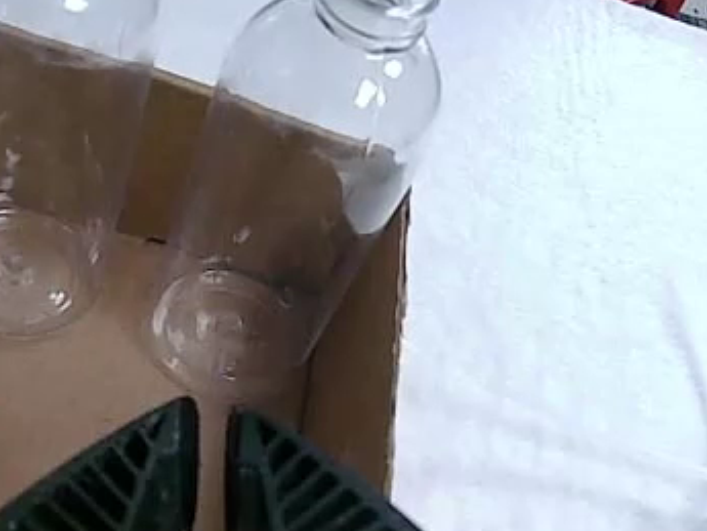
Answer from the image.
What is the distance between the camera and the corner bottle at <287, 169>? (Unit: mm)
178mm

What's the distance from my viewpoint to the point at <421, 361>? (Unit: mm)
274mm

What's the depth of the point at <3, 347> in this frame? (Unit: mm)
220mm

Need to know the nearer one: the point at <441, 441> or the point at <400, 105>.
the point at <400, 105>

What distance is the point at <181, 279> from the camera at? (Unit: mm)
217mm

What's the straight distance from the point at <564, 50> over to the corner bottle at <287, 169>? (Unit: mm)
287mm

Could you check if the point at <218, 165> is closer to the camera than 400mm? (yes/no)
yes

